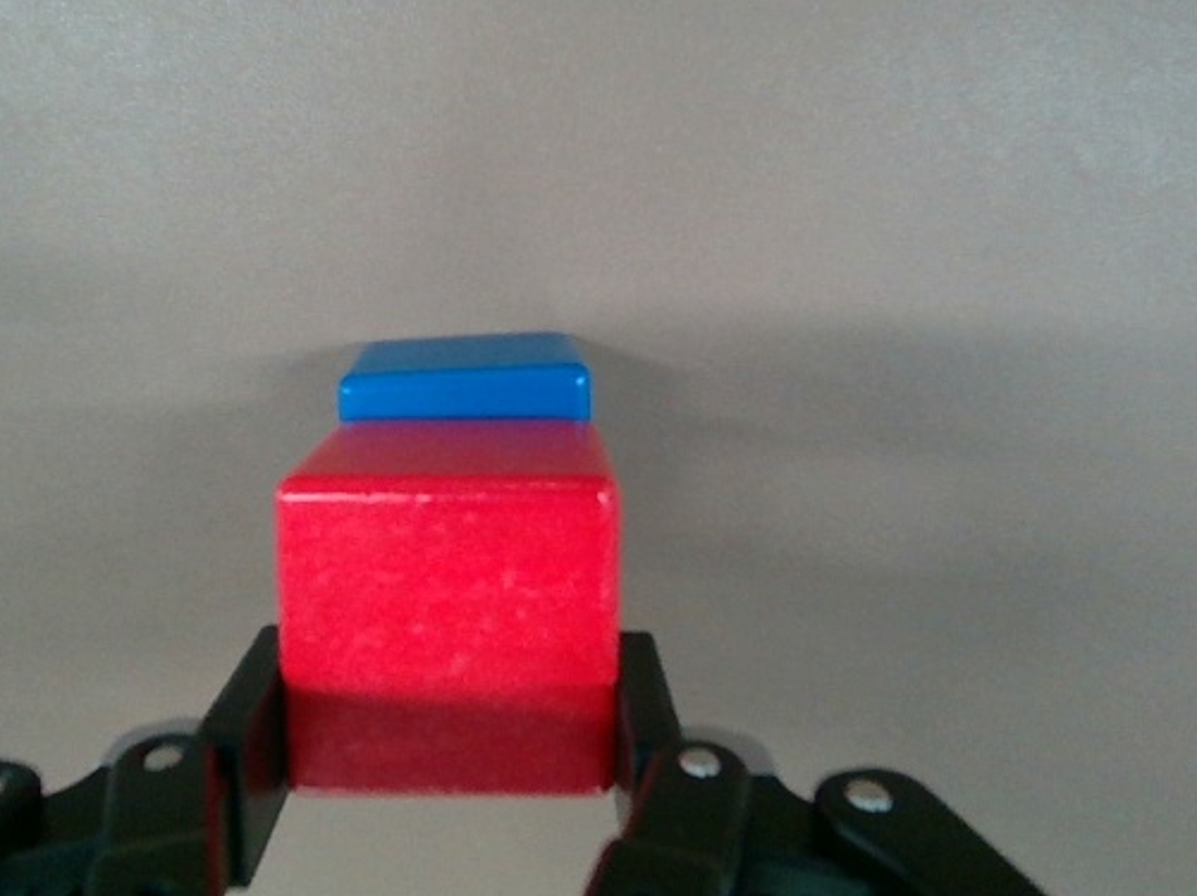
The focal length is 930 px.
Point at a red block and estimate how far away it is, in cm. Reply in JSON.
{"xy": [450, 584], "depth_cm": 13.7}
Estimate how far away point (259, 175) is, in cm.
22.0
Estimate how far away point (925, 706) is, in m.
0.247
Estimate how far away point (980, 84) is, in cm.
22.1
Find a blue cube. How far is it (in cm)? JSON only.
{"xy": [467, 381], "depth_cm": 18.3}
